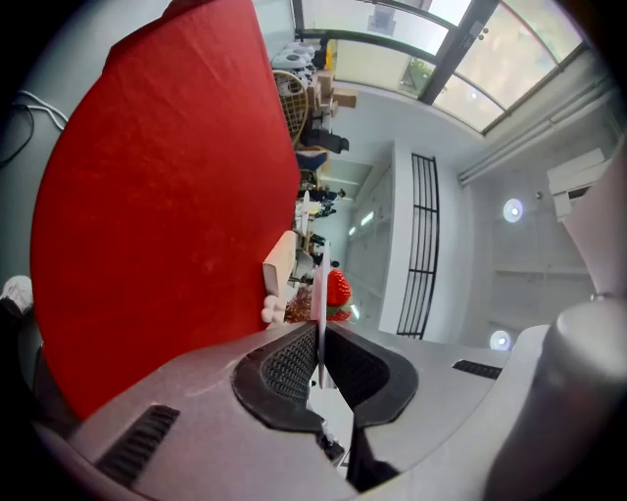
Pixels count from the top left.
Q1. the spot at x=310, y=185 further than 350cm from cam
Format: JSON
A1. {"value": true}

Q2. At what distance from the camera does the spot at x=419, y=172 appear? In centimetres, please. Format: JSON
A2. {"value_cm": 308.3}

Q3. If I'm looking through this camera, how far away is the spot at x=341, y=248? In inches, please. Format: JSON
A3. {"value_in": 233.3}

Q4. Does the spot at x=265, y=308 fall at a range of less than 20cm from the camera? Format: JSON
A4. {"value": false}

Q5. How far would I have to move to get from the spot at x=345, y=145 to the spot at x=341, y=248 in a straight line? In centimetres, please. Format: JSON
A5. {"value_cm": 413.3}

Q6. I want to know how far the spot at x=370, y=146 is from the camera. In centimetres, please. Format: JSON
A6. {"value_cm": 335.6}

